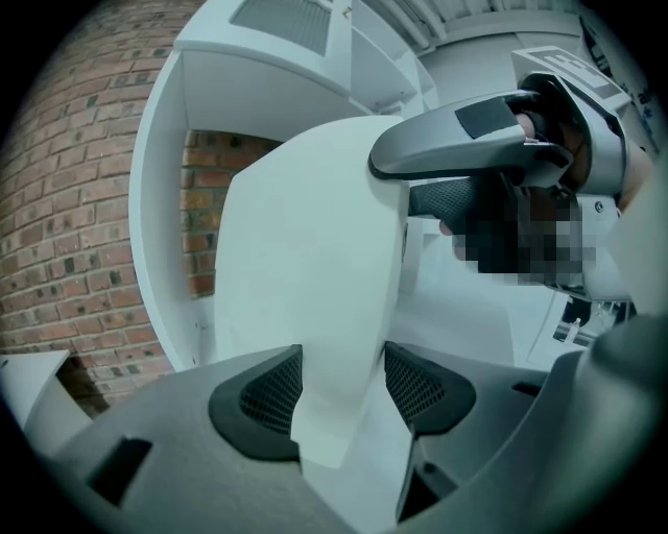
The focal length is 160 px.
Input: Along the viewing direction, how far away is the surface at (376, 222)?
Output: 0.087 meters.
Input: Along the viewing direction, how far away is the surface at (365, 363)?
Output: 0.081 meters.
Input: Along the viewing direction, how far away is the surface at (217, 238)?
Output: 0.380 meters.
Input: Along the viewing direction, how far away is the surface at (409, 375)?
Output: 0.064 meters.
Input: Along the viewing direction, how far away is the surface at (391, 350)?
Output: 0.082 meters.
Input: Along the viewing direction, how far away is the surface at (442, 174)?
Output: 0.062 meters.
